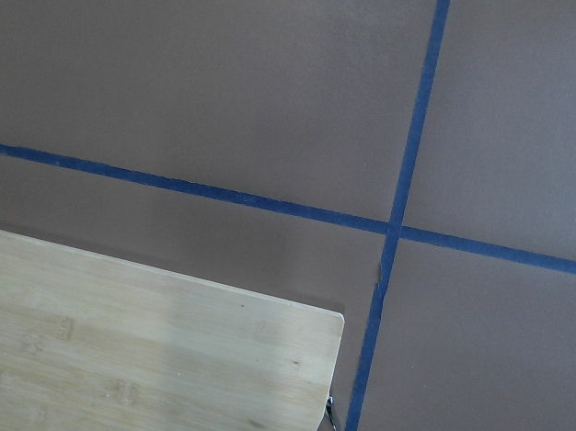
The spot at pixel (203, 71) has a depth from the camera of 0.354 m.
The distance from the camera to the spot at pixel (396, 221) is 0.342 m.
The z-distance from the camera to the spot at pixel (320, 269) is 0.346 m.
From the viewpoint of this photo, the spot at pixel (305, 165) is 0.348 m away.
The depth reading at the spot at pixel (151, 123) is 0.357 m.
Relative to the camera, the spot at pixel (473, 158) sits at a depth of 0.338 m.
